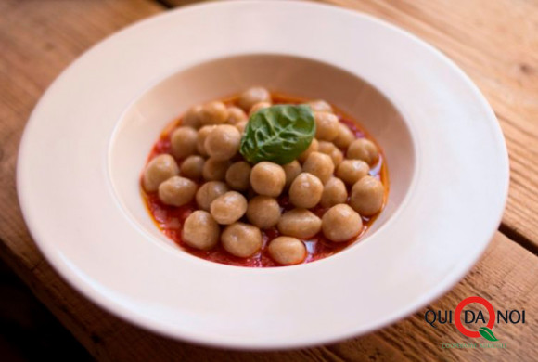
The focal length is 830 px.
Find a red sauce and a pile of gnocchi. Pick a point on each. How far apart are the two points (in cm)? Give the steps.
Red sauce: at (262, 258), depth: about 43.8 cm
Pile of gnocchi: at (269, 181), depth: about 44.0 cm
Difference in the image plane: about 4.1 cm
Depth difference = 44.0 - 43.8 = 0.2 cm
Distance = sqrt(difference in the image plane^2 + depth difference^2) = sqrt(4.1^2 + 0.2^2) = 4.1 cm
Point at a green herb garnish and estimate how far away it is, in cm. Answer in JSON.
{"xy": [278, 134], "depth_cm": 44.7}
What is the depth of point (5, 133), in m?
0.515
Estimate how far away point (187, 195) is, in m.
0.464
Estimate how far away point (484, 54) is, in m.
0.566
